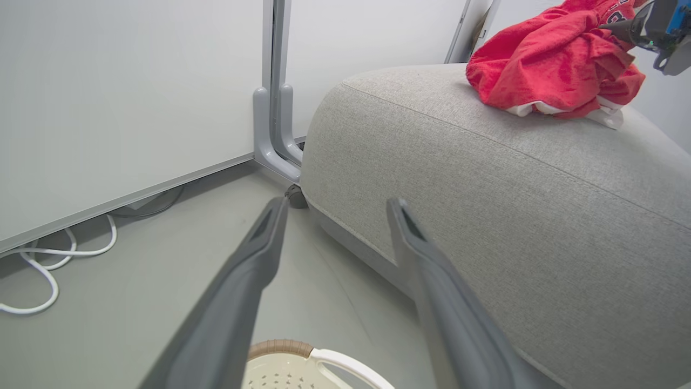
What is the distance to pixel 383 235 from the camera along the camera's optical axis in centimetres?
40.3

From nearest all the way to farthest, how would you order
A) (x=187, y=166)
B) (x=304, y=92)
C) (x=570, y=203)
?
(x=570, y=203) < (x=187, y=166) < (x=304, y=92)

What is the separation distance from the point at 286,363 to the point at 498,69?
40.7 centimetres

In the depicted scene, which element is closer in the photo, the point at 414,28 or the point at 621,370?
the point at 621,370

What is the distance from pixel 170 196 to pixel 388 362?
0.567 metres

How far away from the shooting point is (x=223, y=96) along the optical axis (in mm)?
549

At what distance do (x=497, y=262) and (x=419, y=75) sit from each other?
11.37 inches

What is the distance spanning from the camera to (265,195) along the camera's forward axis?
2.214 ft

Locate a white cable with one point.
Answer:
(47,265)

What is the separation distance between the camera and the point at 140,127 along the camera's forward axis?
1.467 feet

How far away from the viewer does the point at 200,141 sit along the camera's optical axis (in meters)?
0.552

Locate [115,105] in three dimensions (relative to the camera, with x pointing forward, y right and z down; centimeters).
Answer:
(40.2, -36.5, -13.0)

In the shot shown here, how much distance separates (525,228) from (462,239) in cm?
6.9

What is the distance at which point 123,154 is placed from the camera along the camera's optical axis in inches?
17.51

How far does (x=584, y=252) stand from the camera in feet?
0.804

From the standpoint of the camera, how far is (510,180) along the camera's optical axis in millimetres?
276

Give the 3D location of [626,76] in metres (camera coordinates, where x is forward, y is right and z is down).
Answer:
(0.306, 0.345, -0.137)

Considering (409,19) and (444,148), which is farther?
(409,19)
